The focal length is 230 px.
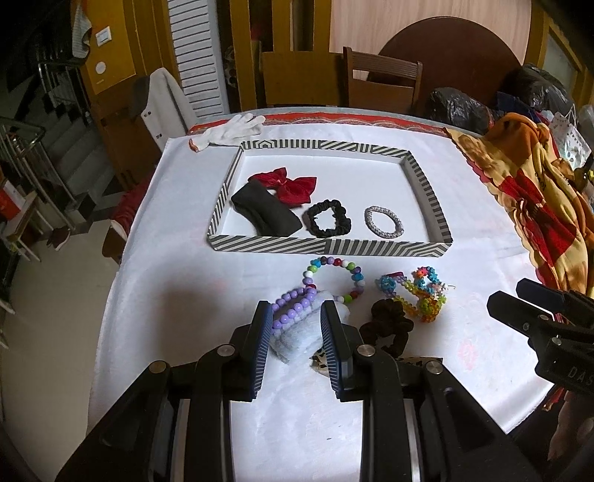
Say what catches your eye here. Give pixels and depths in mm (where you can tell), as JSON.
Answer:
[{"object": "purple bead bracelet", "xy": [293, 309]}, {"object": "multicolour bead bracelet", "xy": [334, 278]}, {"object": "black scrunchie", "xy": [329, 218], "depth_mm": 324}, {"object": "white fluffy band", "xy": [297, 336]}, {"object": "silver bracelet", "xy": [383, 221]}, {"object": "striped tray", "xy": [327, 247], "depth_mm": 273}]

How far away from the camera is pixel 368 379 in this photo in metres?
0.07

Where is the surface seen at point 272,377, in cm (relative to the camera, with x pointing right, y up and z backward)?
(-2.6, -13.4, -21.0)

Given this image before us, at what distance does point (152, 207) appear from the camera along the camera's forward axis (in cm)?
34.6

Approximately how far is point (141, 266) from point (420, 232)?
422mm

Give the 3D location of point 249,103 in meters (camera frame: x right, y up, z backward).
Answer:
(-0.235, 0.711, -0.934)

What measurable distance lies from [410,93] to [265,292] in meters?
1.08

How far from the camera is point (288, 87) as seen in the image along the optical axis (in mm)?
824

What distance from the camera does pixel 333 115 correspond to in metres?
0.54

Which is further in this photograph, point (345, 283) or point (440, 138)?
point (440, 138)

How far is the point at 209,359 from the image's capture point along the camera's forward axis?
70mm

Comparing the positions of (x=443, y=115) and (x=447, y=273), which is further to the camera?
(x=443, y=115)

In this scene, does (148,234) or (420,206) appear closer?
(148,234)

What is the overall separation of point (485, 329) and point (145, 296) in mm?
473

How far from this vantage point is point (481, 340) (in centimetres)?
21.7

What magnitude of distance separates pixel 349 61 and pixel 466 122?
549 millimetres

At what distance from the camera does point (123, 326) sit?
0.23 m

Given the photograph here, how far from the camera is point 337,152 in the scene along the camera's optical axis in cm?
40.0
